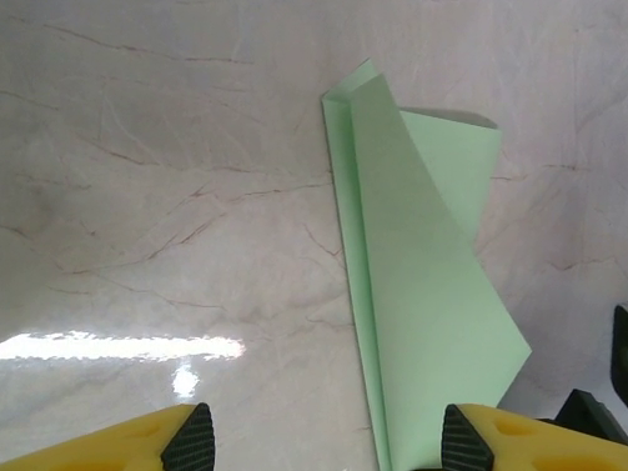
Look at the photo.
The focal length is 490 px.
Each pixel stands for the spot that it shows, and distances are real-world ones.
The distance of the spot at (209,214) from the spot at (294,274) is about 34 millimeters.
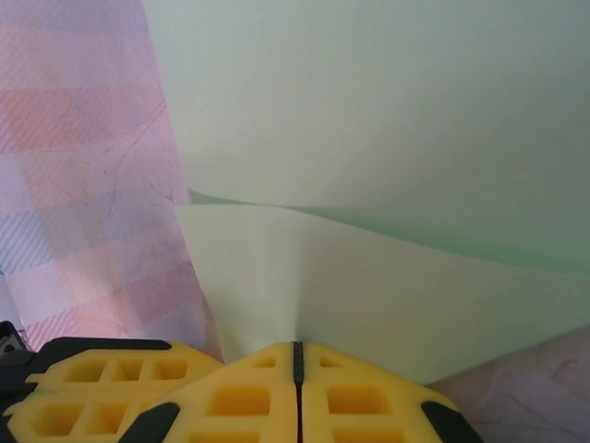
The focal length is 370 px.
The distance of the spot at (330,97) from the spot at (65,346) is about 115 millimeters.
